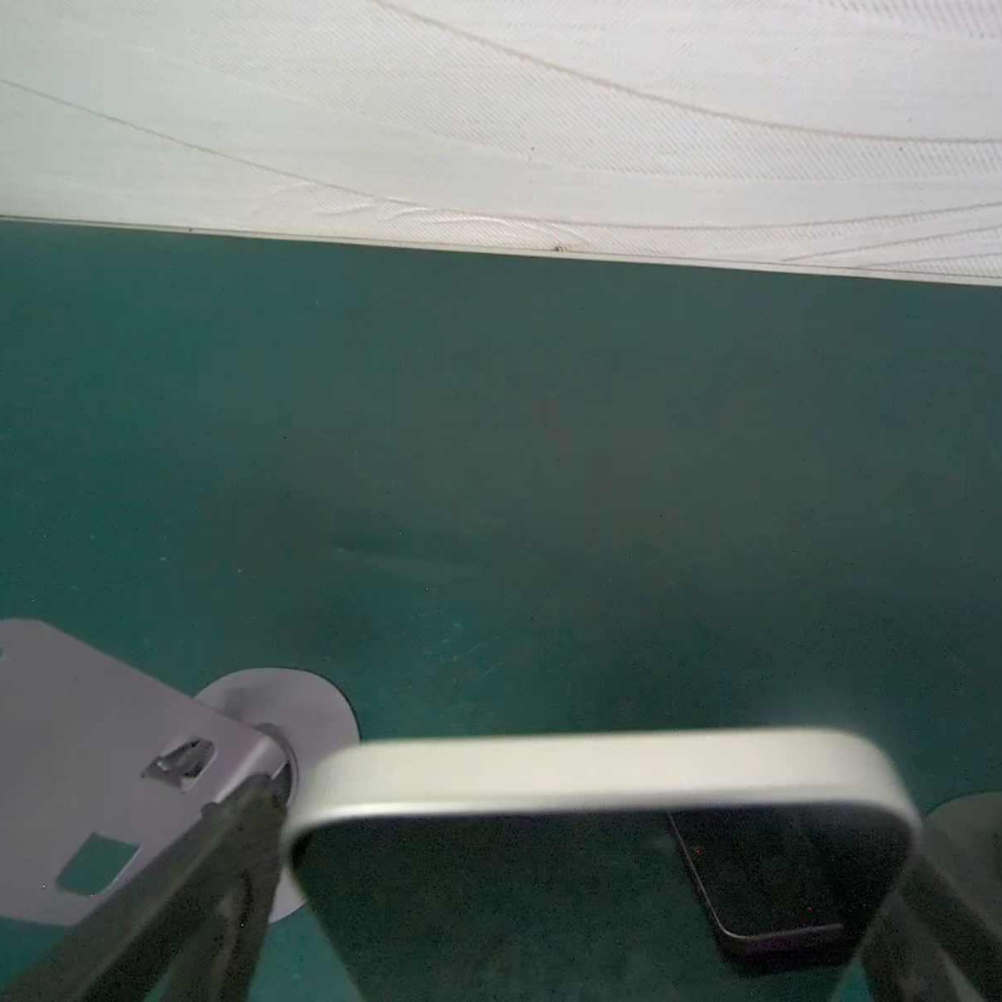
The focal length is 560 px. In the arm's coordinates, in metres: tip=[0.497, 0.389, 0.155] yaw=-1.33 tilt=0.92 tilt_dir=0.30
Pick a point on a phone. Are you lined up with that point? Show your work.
Phone: at (598, 776)
Going straight down, the gripper lands at: (551, 805)
Offset right in the image ~ 0.008 m
Offset up in the image ~ 0.004 m
Image right, in the arm's axes = (cos(yaw), sin(yaw)) = (cos(-1.33), sin(-1.33)) = (0.238, -0.971)
Image up, in the arm's axes = (-sin(yaw), cos(yaw)) = (0.971, 0.238)
Move = offset right * image right + offset up * image up = 0.008 * (0.238, -0.971) + 0.004 * (0.971, 0.238) = (0.006, -0.007) m
New position = tip + move = (0.497, 0.389) + (0.006, -0.007) = (0.503, 0.382) m
Distance to move = sqrt(0.006**2 + (-0.007)**2) = 0.009 m
Lined up (within 0.02 m)? 0.009 < 0.02, so yes
